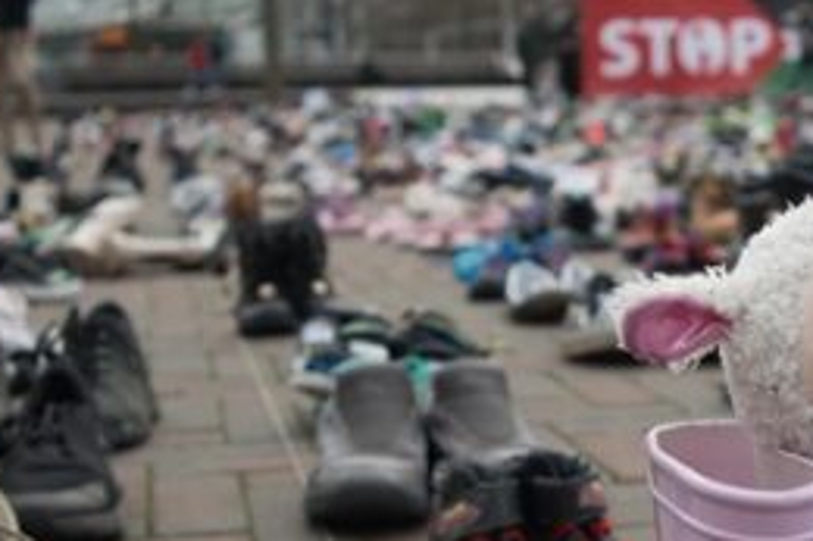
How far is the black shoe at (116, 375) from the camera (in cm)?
447.7
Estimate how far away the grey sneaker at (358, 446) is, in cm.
359.6
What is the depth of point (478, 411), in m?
3.635
